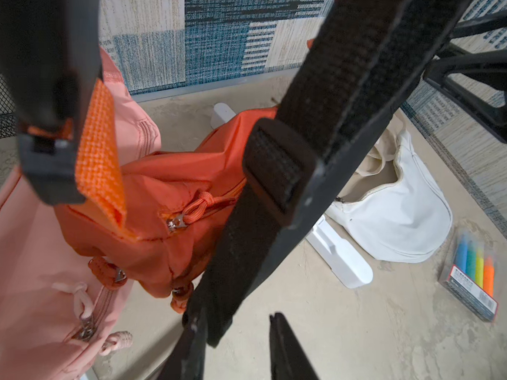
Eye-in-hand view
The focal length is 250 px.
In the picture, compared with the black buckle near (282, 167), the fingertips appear lower.
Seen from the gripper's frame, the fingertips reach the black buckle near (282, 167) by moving 1.1 cm to the right, 6.2 cm up and 0.1 cm back.
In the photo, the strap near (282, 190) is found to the right of the gripper.
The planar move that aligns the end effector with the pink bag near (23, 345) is 14.4 cm to the left and 7.5 cm down.
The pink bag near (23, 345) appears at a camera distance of 16.5 cm.
